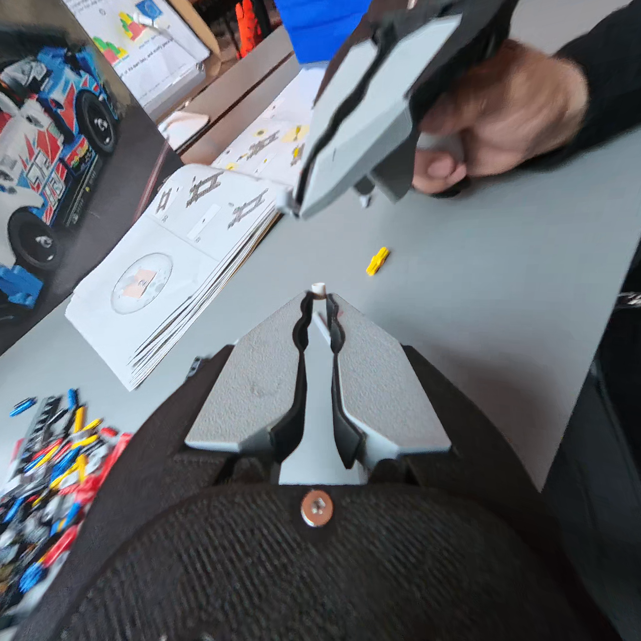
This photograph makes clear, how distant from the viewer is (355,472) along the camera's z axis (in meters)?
0.161

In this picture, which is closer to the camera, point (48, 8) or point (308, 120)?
point (48, 8)

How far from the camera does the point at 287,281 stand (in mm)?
250

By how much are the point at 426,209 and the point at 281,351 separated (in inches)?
8.51

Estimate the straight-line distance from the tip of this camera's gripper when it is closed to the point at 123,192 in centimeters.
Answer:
34.8

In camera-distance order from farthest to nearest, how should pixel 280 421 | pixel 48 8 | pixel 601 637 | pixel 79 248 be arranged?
pixel 79 248 → pixel 48 8 → pixel 280 421 → pixel 601 637

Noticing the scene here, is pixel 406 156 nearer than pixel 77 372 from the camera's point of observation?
Yes

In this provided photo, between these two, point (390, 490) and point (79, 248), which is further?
point (79, 248)

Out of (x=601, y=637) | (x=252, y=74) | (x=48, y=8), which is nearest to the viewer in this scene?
(x=601, y=637)

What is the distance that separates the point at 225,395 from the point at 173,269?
279 millimetres

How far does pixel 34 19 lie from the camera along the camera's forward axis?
0.241 metres

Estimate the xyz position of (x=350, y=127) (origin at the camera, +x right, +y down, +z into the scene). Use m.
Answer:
(0.013, -0.088, 0.122)

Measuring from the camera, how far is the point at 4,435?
0.263 m

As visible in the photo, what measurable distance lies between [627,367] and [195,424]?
0.308 m

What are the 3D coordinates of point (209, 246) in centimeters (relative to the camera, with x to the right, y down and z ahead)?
(-12.4, -8.3, 30.1)

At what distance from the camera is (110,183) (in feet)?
1.082

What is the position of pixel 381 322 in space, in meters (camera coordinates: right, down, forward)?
(0.046, 0.001, 0.202)

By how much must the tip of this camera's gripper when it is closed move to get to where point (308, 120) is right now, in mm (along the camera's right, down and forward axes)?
(-16, -266, 226)

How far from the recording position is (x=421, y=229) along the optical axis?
0.764 ft

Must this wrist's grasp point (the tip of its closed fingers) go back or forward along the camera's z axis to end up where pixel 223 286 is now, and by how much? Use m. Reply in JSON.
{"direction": "forward", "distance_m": 0.120}

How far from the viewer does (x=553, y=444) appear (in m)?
0.140

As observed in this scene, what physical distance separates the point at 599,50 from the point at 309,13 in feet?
1.458

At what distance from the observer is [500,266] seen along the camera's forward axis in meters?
0.195

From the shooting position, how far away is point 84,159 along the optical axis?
0.999ft

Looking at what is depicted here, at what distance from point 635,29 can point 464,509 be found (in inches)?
11.76

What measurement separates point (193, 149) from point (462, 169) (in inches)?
17.93

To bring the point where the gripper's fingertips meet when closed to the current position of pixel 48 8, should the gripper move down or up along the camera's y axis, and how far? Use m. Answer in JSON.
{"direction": "up", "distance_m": 0.266}
